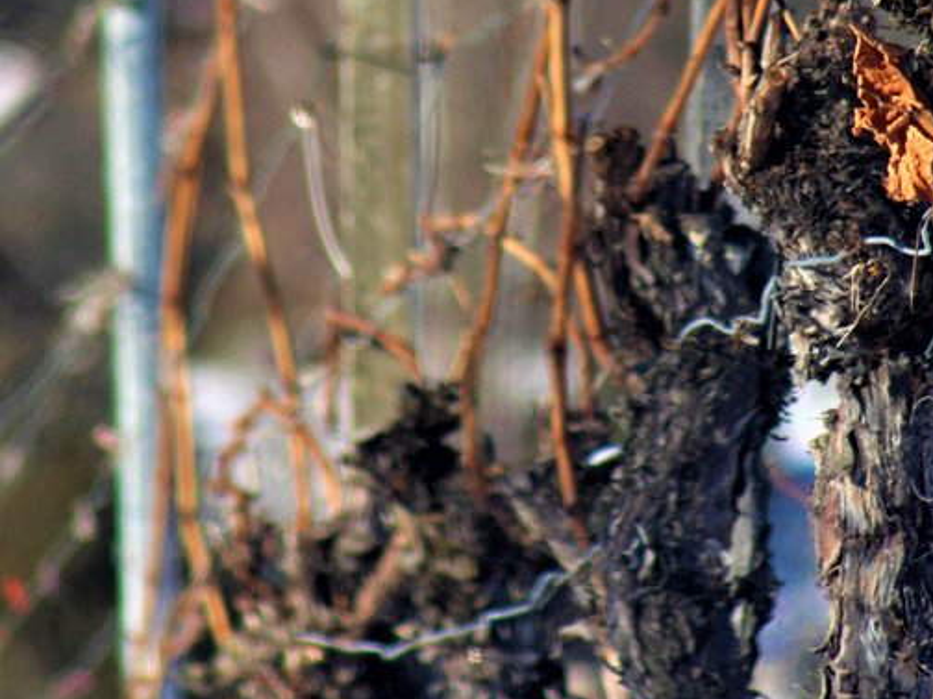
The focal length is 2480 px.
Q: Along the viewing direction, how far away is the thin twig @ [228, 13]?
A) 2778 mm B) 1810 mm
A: B
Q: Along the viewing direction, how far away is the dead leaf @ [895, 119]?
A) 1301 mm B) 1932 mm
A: A
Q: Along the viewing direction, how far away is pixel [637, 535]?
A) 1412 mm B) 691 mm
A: A
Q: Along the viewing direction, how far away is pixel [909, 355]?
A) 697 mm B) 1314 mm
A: B
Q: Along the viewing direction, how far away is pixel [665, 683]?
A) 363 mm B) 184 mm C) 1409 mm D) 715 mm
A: C
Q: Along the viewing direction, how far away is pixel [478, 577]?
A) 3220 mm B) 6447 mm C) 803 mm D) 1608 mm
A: D
